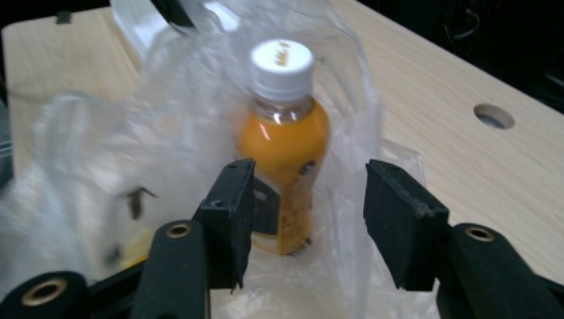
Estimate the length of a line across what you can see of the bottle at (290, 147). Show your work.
True span ~ 4.8 cm
Edge pixels: (238, 141), (325, 152)
Span in pixels = sqrt((325 - 238)**2 + (152 - 141)**2) = 88 px
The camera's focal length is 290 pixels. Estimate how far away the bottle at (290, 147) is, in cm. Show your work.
Depth = focal length * true span / span in pixels = 290 * 4.8 / 88 = 15.8 cm
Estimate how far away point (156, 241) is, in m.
0.06
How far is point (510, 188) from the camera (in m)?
0.30
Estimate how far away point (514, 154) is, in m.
0.33
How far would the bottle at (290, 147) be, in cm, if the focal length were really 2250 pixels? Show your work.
Depth = focal length * true span / span in pixels = 2250 * 4.8 / 88 = 122.7 cm
